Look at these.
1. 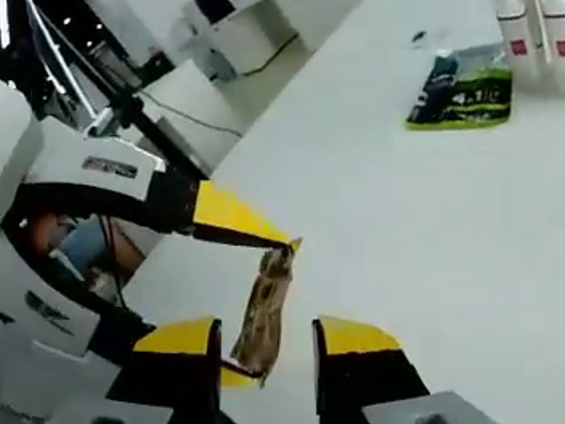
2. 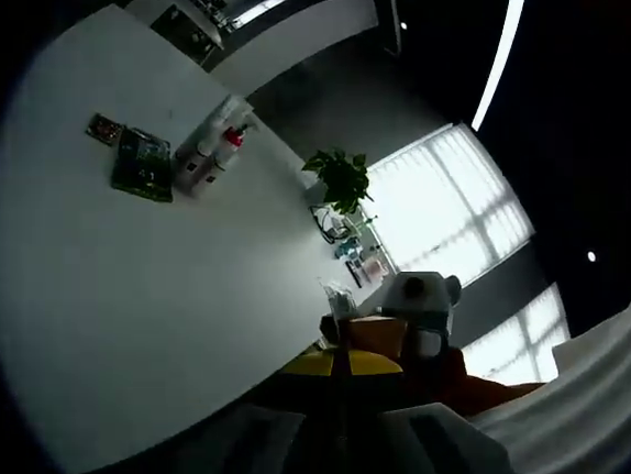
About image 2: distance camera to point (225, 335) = 29.5 cm.
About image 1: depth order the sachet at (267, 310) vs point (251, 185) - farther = Point (251, 185).
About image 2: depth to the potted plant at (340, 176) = 116.6 cm.
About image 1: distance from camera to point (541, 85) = 23.6 cm.
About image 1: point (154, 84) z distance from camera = 207.4 cm.
